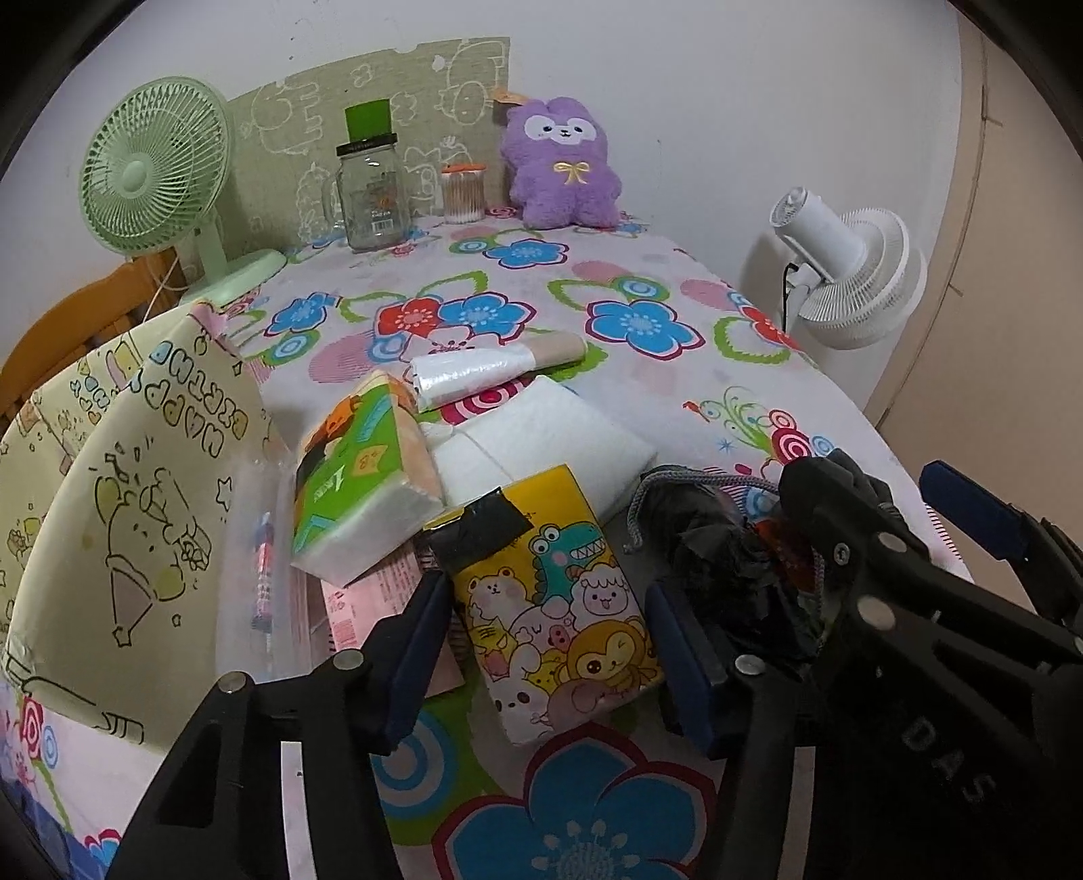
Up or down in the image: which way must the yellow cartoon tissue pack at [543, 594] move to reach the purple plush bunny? Up.
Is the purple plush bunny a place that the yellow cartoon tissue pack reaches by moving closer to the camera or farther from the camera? Farther.
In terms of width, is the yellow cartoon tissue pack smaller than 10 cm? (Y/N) Y.
